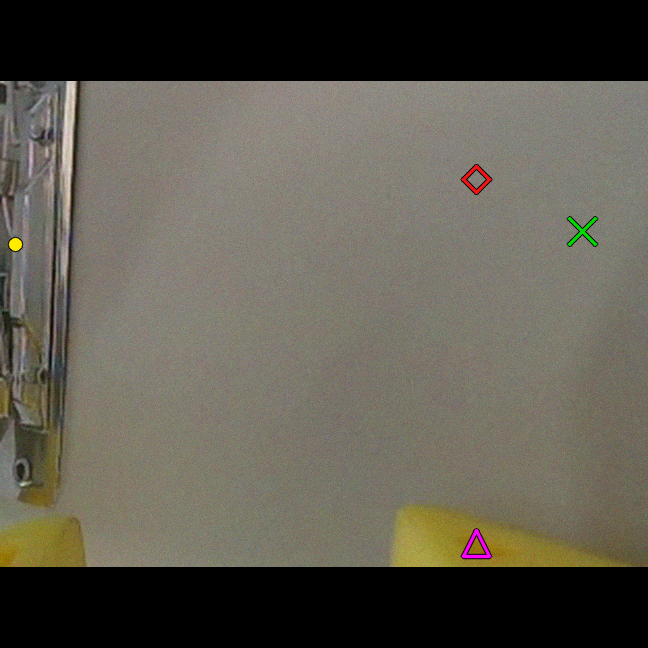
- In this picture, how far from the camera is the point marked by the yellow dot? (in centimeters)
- The distance between the lens and the point marked by the yellow dot is 17.1 cm.
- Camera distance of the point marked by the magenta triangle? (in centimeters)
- The depth of the point marked by the magenta triangle is 8.6 cm.
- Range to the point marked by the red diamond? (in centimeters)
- The depth of the point marked by the red diamond is 10.0 cm.
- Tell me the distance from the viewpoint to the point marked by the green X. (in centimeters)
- The image puts the point marked by the green X at a depth of 9.2 cm.
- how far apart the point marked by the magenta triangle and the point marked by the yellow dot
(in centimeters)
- The distance from the point marked by the magenta triangle to the point marked by the yellow dot is 12.5 cm.
